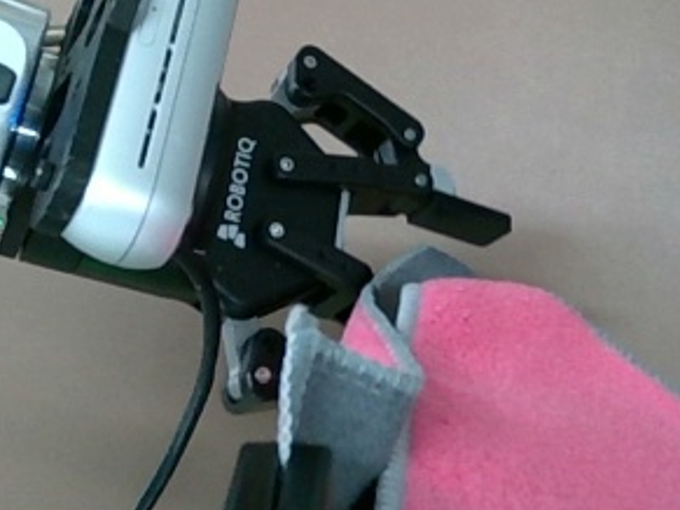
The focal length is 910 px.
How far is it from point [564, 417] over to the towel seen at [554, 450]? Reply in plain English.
Between point [564, 417] and the towel seen at [554, 450], the distance is 0.9 centimeters.
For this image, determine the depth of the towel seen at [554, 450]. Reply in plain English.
The towel seen at [554, 450] appears at a camera distance of 20.0 centimeters.
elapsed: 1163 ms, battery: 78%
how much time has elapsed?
The elapsed time is 1163 ms.
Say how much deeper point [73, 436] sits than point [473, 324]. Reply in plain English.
Point [73, 436] is farther from the camera than point [473, 324] by 41.7 centimeters.
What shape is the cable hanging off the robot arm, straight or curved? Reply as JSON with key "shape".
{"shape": "curved"}
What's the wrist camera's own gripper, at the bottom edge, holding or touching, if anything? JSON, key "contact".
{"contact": "a pink and grey cloth"}
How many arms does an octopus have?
Eight arms
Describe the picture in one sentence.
A black Robotiq gripper on a robot arm is next to a pink and grey cloth, with a plain brownish surface behind them.
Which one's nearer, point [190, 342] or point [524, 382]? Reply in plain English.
For point [190, 342] versus point [524, 382], closer to the camera is point [524, 382].
